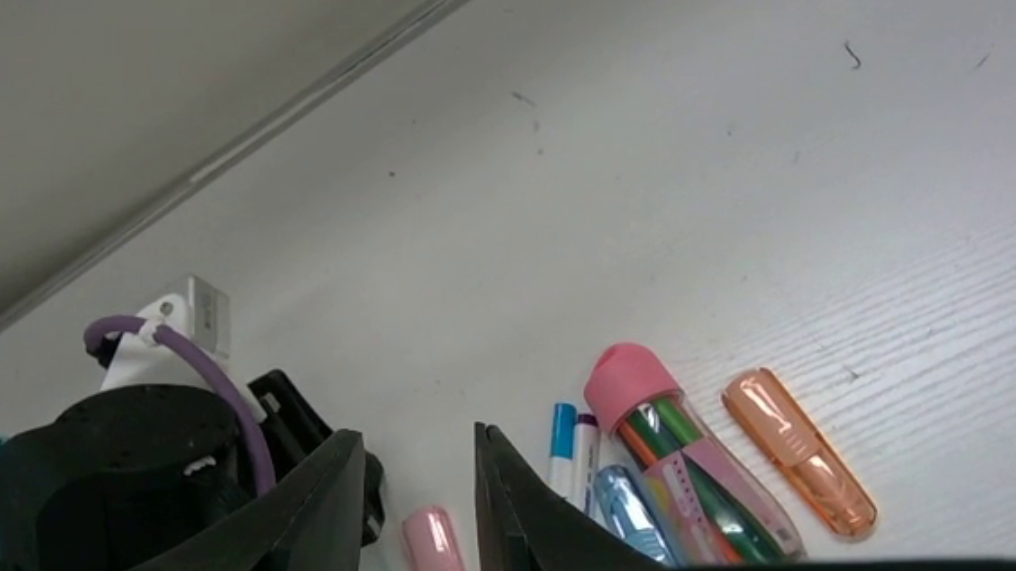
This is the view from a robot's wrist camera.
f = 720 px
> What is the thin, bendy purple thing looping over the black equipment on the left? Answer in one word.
Cable
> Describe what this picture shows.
A black robot gripper is over a white surface with markers, a clear tube of colored pencils with a pink cap, and shiny orange, blue and pink cases lying on it.
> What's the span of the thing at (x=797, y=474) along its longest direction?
At full length, the thing at (x=797, y=474) measures close to 8.5 cm.
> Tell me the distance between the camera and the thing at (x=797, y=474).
The thing at (x=797, y=474) has a depth from the camera of 31.4 cm.
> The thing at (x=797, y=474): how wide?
The thing at (x=797, y=474) is approximately 2.4 cm in width.
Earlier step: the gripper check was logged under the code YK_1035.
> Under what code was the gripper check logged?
YK_1035
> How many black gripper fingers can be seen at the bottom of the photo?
Two
